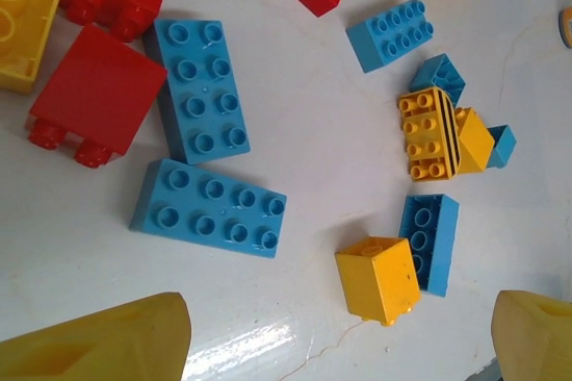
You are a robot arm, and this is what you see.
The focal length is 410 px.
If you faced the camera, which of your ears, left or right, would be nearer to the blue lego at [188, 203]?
right
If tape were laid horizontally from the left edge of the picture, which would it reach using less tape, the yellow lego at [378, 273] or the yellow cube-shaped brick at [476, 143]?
the yellow lego
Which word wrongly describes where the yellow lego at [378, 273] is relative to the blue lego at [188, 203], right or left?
left
